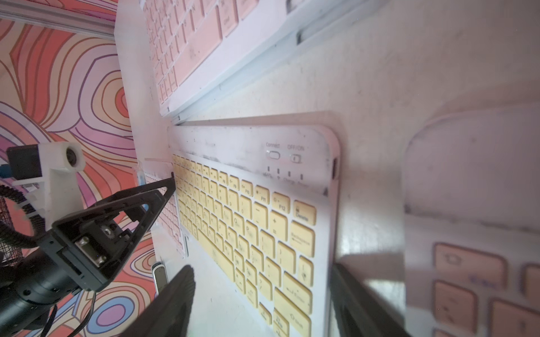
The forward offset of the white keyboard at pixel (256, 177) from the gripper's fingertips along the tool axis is 5.3 centimetres.
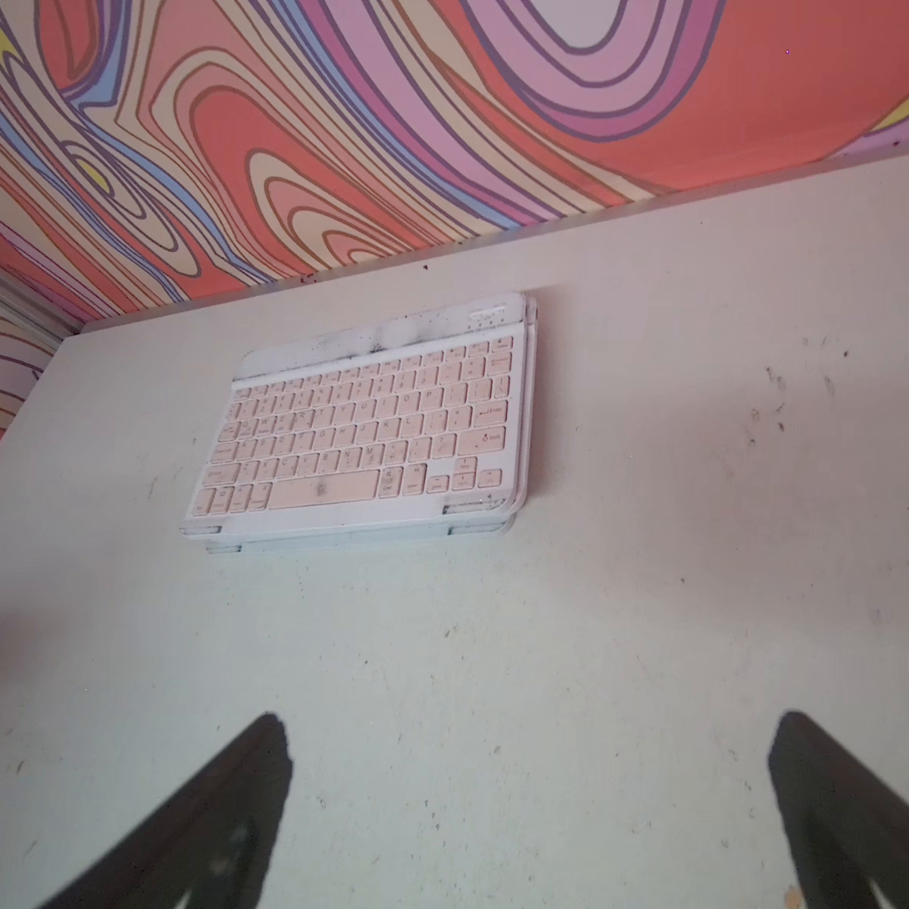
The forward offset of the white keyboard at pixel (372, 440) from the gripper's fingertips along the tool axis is 24.4 centimetres.
